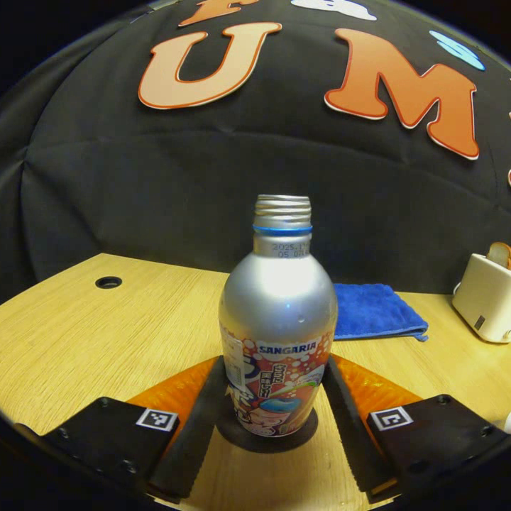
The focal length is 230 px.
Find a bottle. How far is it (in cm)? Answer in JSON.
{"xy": [278, 299], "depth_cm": 9.1}
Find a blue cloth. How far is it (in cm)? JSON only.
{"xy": [376, 314], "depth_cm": 34.5}
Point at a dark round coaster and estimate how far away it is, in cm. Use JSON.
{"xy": [231, 426], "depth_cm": 13.6}
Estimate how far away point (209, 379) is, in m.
0.106
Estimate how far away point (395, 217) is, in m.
0.402
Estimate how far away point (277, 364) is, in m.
0.095
